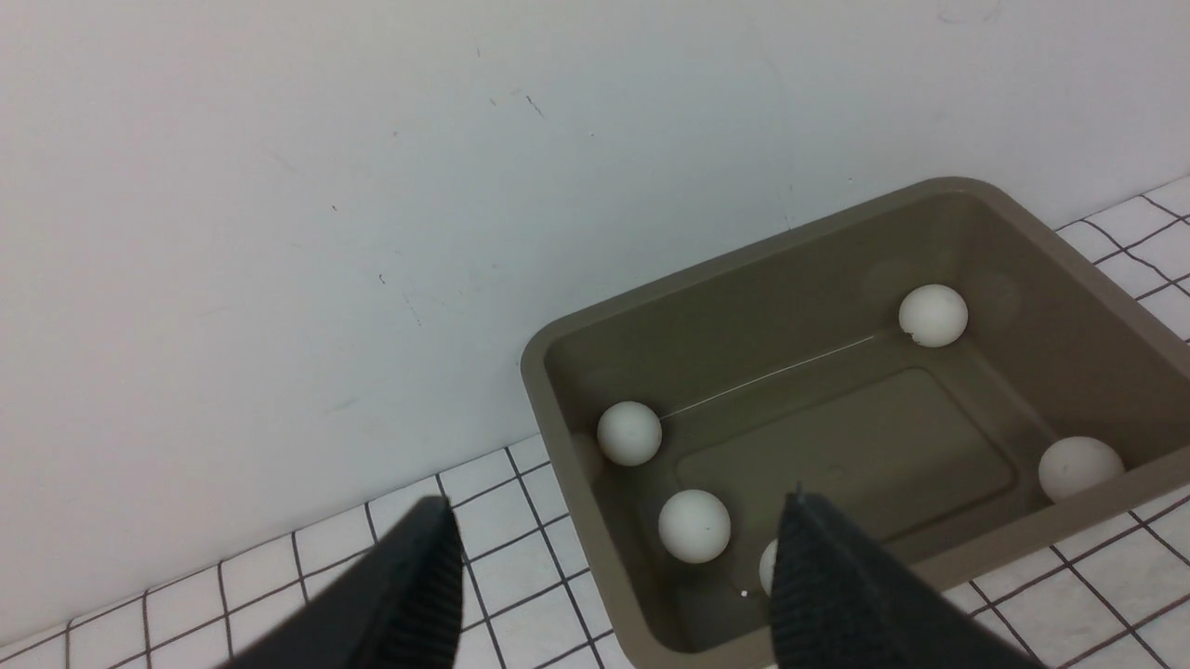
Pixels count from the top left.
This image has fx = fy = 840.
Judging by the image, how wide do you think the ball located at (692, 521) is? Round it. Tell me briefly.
Probably around 4 cm.
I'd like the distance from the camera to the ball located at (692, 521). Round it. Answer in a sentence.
The depth is 44 cm.
